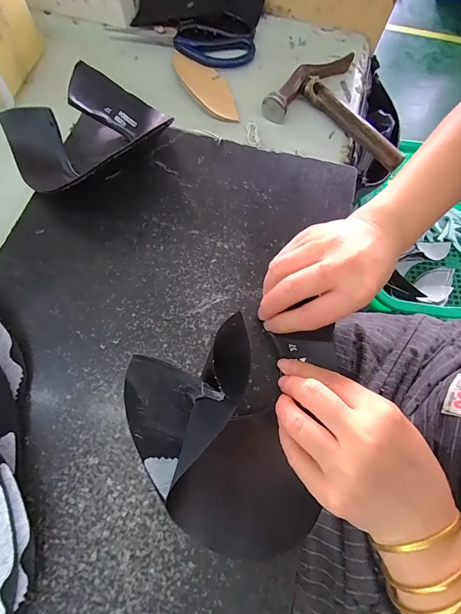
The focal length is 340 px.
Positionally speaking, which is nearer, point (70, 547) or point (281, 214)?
point (70, 547)

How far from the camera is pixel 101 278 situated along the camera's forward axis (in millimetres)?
290

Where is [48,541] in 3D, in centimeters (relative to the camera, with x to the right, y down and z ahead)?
(-11.9, 15.4, 21.9)

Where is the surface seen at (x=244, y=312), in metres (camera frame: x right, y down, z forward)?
(0.012, 0.005, 0.284)

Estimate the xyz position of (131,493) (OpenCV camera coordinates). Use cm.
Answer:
(-6.8, 12.8, 23.0)

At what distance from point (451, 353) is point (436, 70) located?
2019 millimetres

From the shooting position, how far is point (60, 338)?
269 millimetres

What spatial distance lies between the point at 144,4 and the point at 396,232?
485 mm

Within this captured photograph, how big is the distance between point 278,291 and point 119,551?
201mm

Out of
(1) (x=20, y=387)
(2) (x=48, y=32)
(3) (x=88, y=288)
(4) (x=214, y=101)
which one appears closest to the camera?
(1) (x=20, y=387)

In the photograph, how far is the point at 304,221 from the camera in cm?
32.1

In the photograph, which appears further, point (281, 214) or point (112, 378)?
point (281, 214)

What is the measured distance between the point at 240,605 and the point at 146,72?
0.549 metres

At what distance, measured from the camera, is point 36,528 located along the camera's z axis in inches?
8.67

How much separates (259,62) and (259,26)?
0.071 meters

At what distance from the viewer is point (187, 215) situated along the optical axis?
31.8cm

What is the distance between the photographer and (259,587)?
0.214 metres

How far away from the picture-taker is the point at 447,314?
0.508m

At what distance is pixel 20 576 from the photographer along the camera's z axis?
201 millimetres

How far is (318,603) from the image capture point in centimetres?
30.6

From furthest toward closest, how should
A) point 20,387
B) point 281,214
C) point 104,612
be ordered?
point 281,214 > point 20,387 > point 104,612

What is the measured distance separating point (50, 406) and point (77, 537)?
0.291 feet
